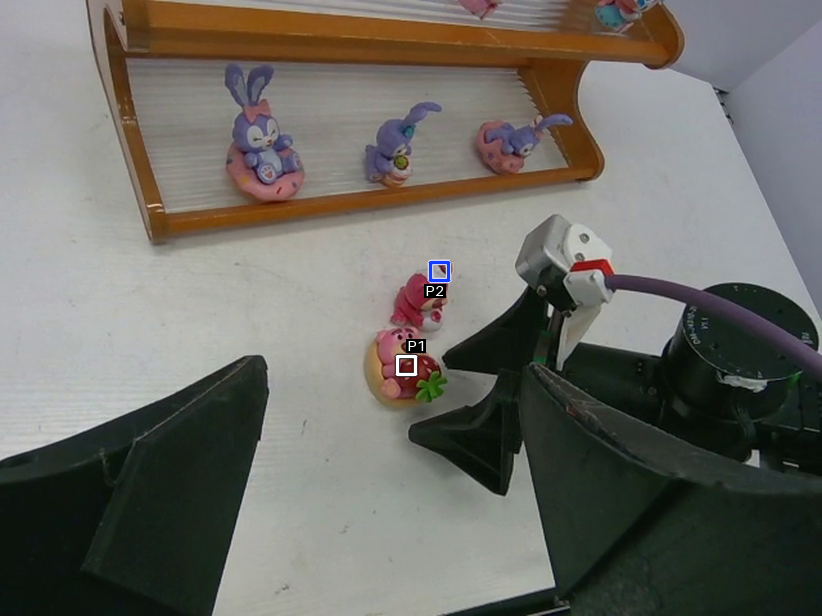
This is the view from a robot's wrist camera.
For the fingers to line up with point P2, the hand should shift 1 in right.
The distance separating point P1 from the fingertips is 9 in.
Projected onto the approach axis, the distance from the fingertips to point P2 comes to 8 in.
